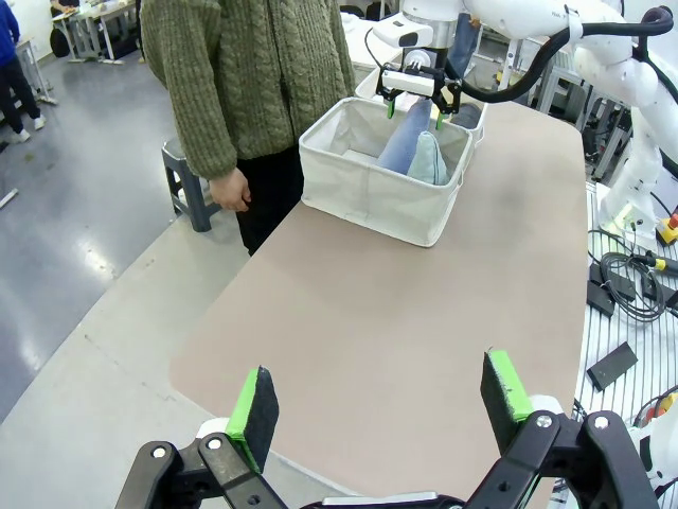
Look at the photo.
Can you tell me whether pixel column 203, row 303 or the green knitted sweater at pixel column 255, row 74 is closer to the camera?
the green knitted sweater at pixel column 255, row 74
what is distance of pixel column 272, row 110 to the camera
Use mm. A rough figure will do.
roughly 754 millimetres
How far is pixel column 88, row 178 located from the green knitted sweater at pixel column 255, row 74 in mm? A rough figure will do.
roughly 2125 millimetres
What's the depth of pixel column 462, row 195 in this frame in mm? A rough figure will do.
roughly 786 millimetres
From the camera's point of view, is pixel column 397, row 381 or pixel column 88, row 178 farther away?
pixel column 88, row 178
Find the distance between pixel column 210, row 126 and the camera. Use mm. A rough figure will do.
roughly 673 millimetres
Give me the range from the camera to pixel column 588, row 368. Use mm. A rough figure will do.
roughly 681 millimetres
